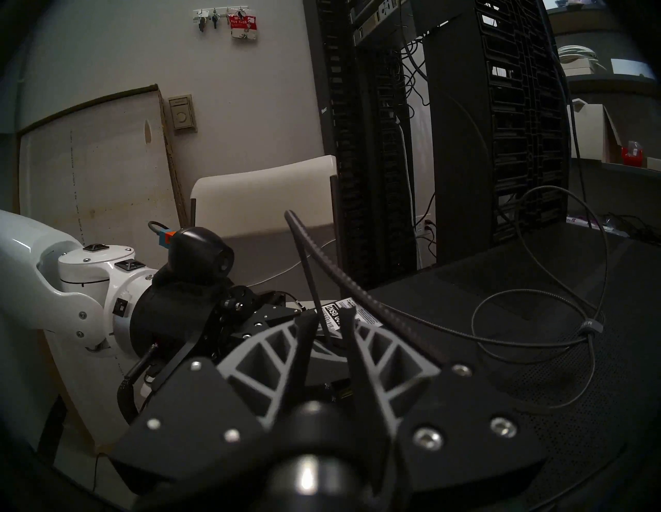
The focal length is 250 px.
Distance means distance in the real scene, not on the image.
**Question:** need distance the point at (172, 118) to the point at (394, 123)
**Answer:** 86.7cm

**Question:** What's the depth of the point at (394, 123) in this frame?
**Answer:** 101.7cm

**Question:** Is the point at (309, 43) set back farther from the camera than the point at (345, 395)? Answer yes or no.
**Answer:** Yes

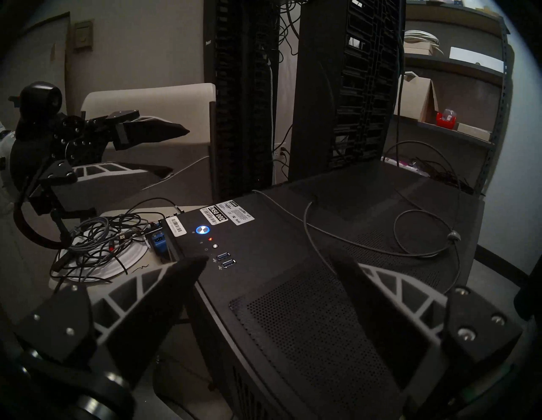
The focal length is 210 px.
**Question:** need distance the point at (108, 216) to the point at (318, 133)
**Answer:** 76.3cm

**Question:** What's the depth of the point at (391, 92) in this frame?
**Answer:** 56.6cm

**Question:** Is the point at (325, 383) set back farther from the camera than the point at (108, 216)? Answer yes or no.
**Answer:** No

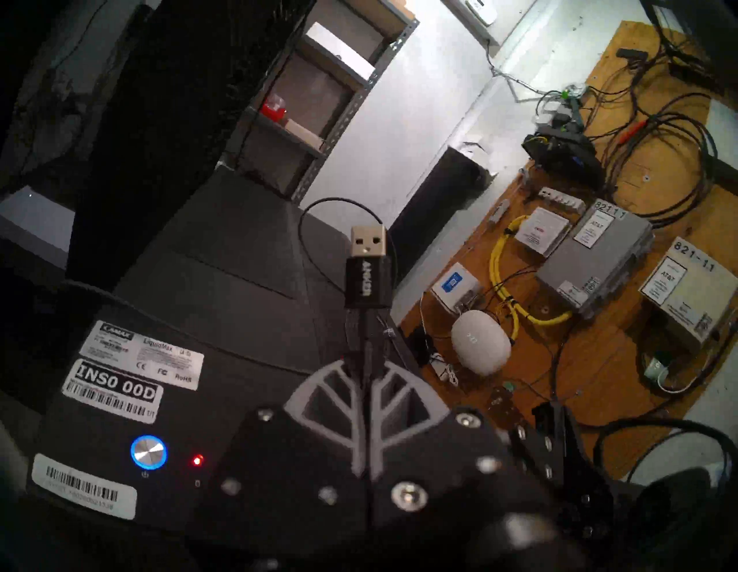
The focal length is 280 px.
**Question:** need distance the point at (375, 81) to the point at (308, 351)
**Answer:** 136.0cm

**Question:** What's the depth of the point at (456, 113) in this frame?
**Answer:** 165.9cm

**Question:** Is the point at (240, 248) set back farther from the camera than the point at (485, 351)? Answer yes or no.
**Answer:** No

